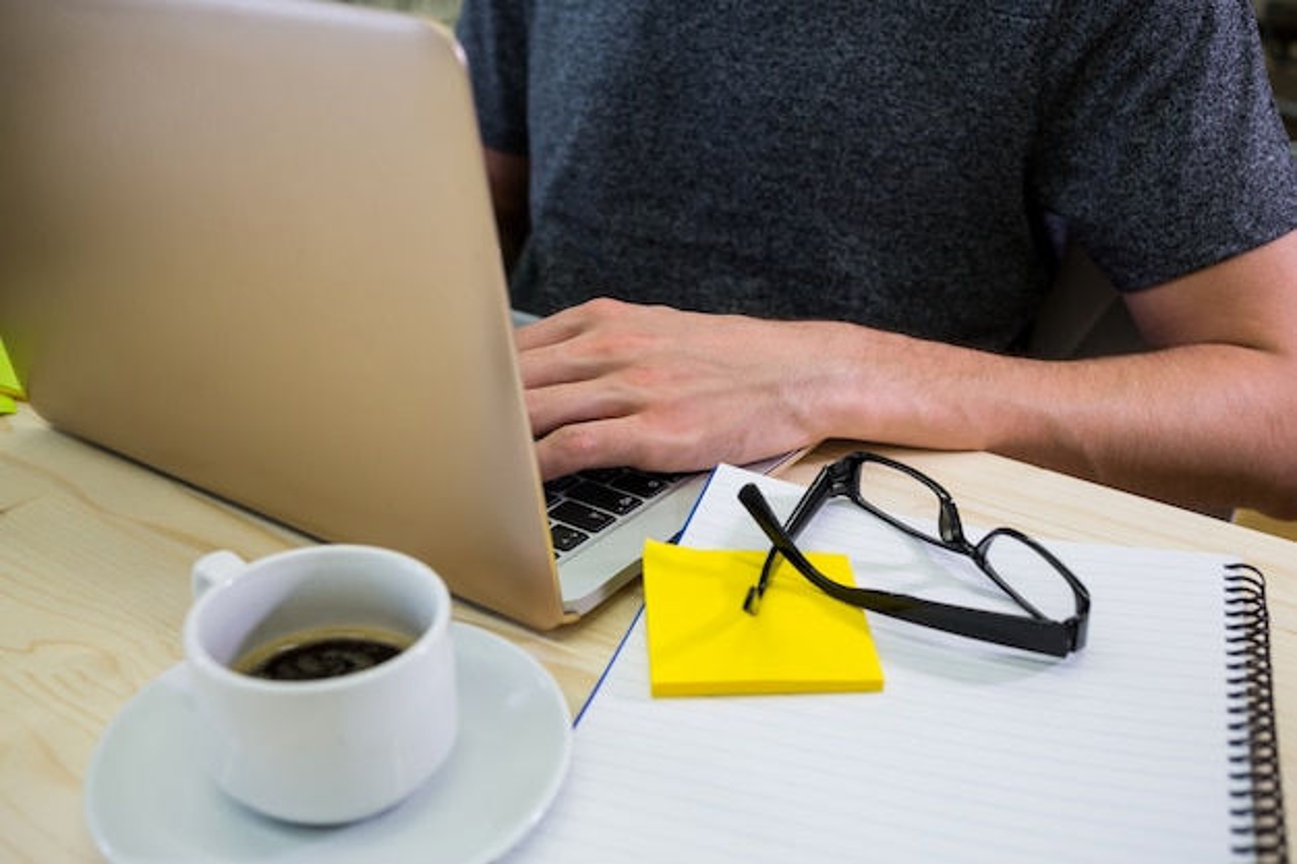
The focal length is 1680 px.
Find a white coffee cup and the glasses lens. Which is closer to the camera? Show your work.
White coffee cup: at (322, 715), depth ≈ 49.1 cm
Glasses lens: at (1030, 574), depth ≈ 64.6 cm
Comparison: 49.1 < 64.6
Closer to the camera: white coffee cup
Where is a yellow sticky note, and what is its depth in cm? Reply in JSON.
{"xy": [742, 639], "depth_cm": 60.2}
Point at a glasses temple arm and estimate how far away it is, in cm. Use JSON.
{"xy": [912, 603], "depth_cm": 60.7}
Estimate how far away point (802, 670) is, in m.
0.59
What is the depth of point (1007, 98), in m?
0.92
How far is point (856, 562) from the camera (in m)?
0.65
